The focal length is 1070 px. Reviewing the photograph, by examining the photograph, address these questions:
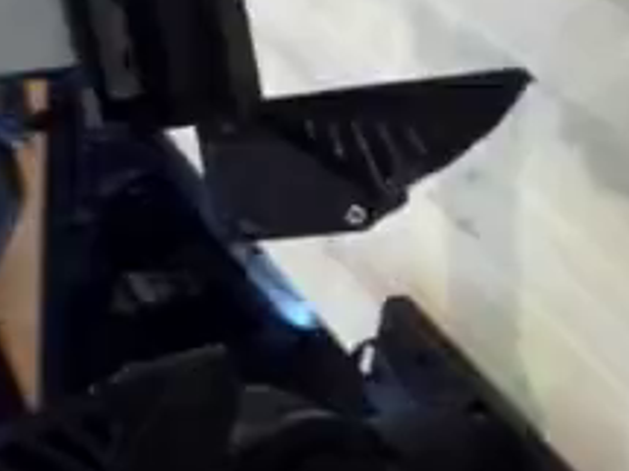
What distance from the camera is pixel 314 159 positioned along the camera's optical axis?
1.060 ft

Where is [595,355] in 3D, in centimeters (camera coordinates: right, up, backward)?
(11.9, -5.1, -44.3)

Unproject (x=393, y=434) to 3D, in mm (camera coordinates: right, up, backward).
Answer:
(36, -90, -479)

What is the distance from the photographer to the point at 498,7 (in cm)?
47.6

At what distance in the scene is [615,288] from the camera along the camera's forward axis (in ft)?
1.401

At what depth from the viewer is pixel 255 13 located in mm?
689

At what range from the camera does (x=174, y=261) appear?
119.19 inches

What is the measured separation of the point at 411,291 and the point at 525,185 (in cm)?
11.8

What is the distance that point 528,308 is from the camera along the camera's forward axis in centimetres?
48.1

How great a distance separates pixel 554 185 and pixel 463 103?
14.8 centimetres

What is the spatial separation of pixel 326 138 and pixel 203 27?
0.051 metres

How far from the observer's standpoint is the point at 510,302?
49.2 centimetres

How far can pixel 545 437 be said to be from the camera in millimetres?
481

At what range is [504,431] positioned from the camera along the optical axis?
0.490 m

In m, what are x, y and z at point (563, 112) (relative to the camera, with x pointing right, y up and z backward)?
(0.105, 0.052, -0.445)

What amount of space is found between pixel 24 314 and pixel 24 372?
99mm

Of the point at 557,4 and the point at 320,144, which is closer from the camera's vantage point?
the point at 320,144

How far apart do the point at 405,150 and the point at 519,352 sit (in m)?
0.199

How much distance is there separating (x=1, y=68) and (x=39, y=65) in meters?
0.011
